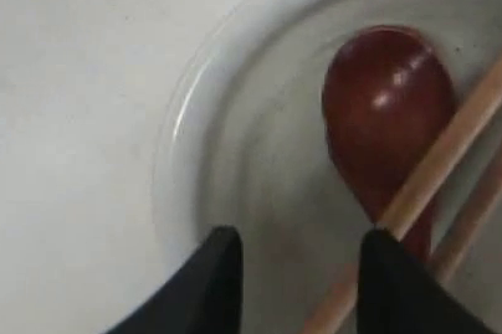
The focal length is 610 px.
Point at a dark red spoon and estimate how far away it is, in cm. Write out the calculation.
Position in the image: (388, 88)
Endpoints: (336, 165), (426, 40)
Apparent size = sqrt((426 - 336)^2 + (165 - 40)^2) = 154 px
Real size ≈ 4.6 cm
Depth = focal length * real size / apparent size = 610 * 4.6 / 154 = 18.2 cm
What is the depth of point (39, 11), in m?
0.210
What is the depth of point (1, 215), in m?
0.221
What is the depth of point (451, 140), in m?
0.179
